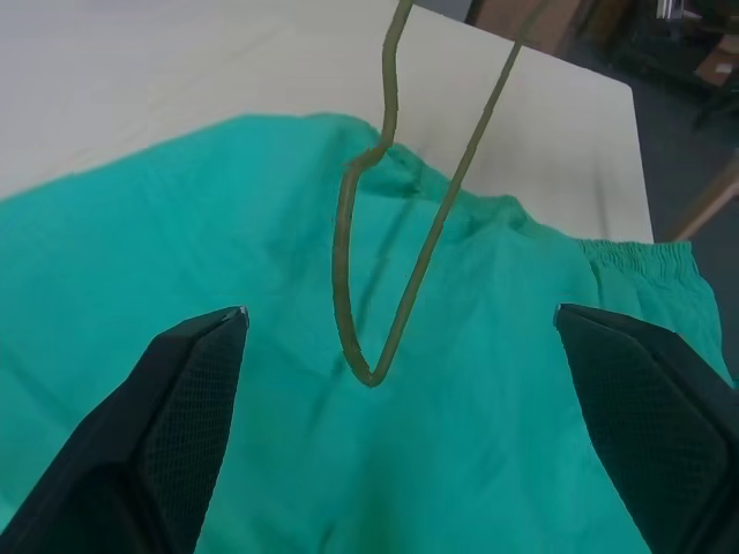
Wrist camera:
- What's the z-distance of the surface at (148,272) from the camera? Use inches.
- 8.1 inches
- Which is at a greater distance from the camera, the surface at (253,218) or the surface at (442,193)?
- the surface at (442,193)
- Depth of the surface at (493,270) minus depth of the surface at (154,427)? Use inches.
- 6.7 inches
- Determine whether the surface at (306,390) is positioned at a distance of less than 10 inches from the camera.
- yes
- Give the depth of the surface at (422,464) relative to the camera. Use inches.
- 6.5 inches
